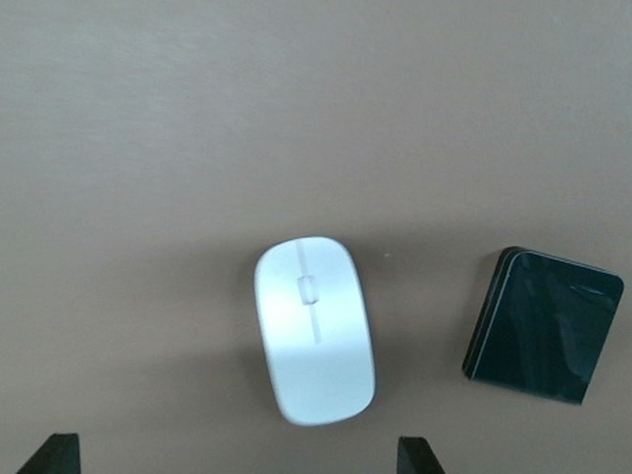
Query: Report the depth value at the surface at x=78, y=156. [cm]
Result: The surface at x=78, y=156 has a depth from the camera of 29.0 cm.
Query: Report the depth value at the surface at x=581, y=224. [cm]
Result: The surface at x=581, y=224 has a depth from the camera of 33.5 cm.
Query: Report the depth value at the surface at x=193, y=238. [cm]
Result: The surface at x=193, y=238 has a depth from the camera of 30.6 cm.
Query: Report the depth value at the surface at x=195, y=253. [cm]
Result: The surface at x=195, y=253 has a depth from the camera of 30.7 cm.
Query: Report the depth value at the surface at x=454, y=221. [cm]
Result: The surface at x=454, y=221 has a depth from the camera of 32.4 cm.
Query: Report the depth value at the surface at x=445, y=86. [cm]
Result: The surface at x=445, y=86 has a depth from the camera of 31.1 cm.
